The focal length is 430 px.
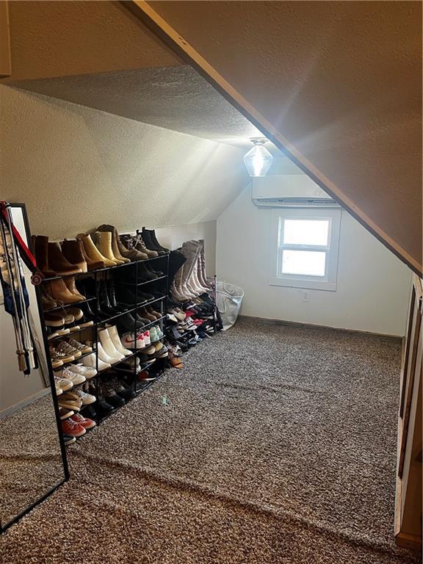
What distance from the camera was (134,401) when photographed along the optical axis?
10.0ft

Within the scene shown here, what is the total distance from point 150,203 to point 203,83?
6.16ft

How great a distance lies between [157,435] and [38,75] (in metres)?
2.04

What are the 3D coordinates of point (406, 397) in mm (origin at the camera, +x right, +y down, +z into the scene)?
(1115, 662, 2438)

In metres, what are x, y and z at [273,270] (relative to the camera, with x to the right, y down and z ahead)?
(0.71, -0.13, 4.84)

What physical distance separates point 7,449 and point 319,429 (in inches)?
71.2

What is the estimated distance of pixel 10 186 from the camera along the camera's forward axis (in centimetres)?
208

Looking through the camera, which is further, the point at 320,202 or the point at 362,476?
the point at 320,202

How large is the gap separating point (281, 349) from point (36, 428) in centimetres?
243

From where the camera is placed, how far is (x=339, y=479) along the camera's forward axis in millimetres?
2234

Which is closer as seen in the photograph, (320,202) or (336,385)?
(336,385)

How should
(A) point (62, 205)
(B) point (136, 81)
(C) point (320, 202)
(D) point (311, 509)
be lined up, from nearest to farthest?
1. (B) point (136, 81)
2. (D) point (311, 509)
3. (A) point (62, 205)
4. (C) point (320, 202)

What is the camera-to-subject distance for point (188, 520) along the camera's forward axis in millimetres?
1945

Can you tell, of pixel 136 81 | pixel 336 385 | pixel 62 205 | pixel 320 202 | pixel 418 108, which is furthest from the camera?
pixel 320 202

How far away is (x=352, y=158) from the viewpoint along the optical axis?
114cm

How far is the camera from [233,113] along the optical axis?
2.11 m

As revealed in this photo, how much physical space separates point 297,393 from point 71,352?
65.4 inches

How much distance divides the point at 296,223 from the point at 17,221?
10.7ft

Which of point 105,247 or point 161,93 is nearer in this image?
point 161,93

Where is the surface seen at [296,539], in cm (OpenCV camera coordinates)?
(37, 112, 185)

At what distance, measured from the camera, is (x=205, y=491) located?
7.00 feet

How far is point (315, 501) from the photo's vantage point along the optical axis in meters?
2.07

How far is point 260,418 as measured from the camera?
2850 millimetres
